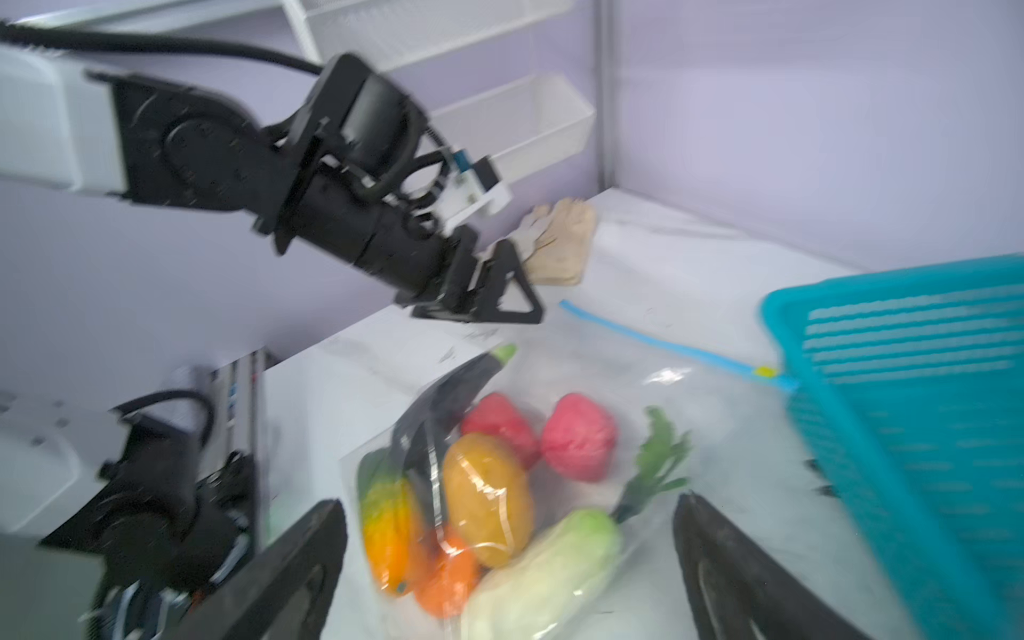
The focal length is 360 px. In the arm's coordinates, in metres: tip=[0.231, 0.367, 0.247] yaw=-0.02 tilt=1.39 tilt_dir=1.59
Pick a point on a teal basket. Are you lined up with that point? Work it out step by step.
Teal basket: pixel (913, 388)
Where the gripper would land, going straight down: below the image
Offset right in the image ~ 0.327 m
Offset up in the image ~ 0.168 m
Image right, in the arm's axes = (cos(yaw), sin(yaw)) = (cos(-0.02), sin(-0.02)) = (1.000, -0.020)
Image up, in the arm's axes = (-sin(yaw), cos(yaw)) = (0.020, 1.000)
Move = offset right * image right + offset up * image up = 0.327 * (1.000, -0.020) + 0.168 * (0.020, 1.000) = (0.330, 0.161) m
New position = tip + move = (0.231, 0.367) + (0.330, 0.161) = (0.561, 0.528) m
Length of the move = sqrt(0.330**2 + 0.161**2) = 0.367 m
Lined up (within 0.02 m)? 0.367 >= 0.02, so no
